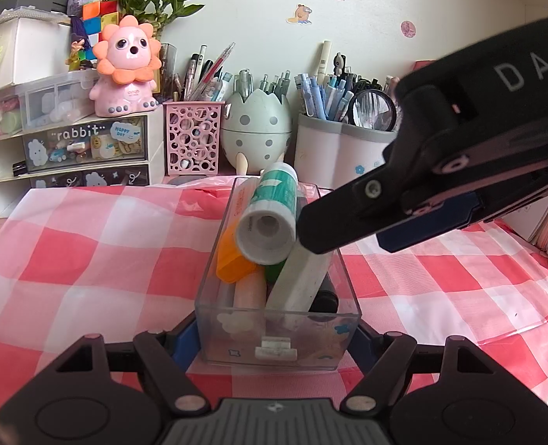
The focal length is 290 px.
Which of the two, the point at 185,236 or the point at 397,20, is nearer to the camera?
the point at 185,236

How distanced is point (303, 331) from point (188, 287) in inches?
3.54

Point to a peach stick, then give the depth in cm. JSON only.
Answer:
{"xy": [251, 291], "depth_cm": 13.6}

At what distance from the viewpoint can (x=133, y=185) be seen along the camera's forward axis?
10.32 inches

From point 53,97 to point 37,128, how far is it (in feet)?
0.122

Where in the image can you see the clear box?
[278, 332]

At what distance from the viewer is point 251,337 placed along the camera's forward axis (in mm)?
119

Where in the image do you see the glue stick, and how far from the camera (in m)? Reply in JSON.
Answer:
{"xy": [271, 217], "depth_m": 0.137}

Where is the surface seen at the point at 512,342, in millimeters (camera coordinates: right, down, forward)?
(180, 84, 149)

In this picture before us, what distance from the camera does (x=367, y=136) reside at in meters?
0.303

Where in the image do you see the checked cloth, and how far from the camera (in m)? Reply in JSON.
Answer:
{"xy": [78, 260], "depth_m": 0.178}

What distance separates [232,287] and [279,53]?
1.153 ft

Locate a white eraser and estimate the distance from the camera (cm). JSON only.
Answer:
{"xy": [300, 280], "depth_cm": 12.5}

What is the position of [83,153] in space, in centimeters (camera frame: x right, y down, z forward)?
(-18.4, -7.1, 23.4)

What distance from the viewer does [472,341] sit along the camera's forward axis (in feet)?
0.501

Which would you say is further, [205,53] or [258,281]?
[205,53]

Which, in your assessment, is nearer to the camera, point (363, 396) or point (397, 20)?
point (363, 396)

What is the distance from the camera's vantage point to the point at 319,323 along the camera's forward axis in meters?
0.116

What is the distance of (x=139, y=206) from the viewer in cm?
23.6

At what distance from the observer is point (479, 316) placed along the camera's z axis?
0.175 metres

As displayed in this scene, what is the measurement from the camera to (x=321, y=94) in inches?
11.99

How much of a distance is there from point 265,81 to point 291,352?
352mm
